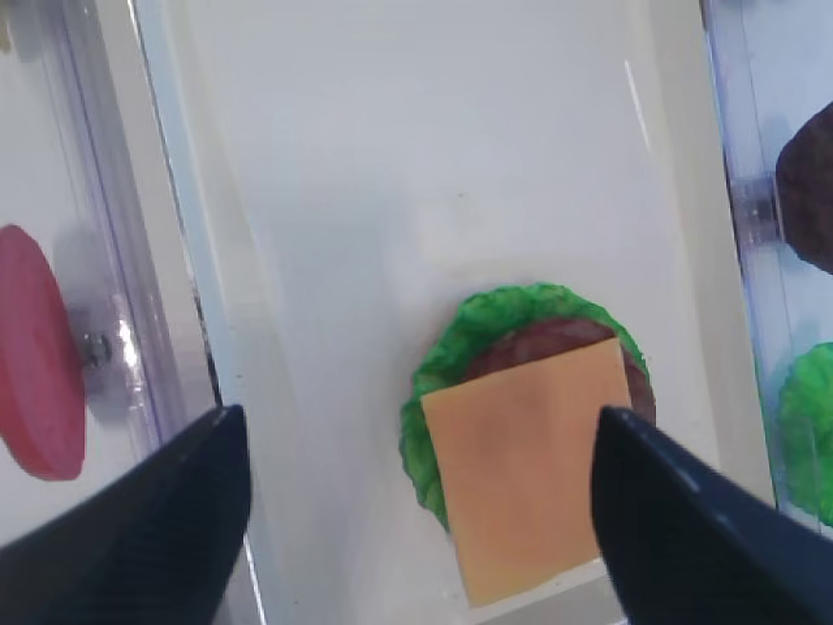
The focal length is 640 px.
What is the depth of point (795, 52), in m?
0.339
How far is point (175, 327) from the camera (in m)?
0.254
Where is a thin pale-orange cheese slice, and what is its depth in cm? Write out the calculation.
Location: (513, 430)
Edge pixels: (517, 368), (567, 569)
Apparent size = √((567 - 517)² + (569 - 368)²) = 207 px
Physical size ≈ 8.1 cm
Depth = focal length · physical size / apparent size = 640 · 8.1 / 207 = 25.0 cm
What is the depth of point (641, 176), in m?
0.319
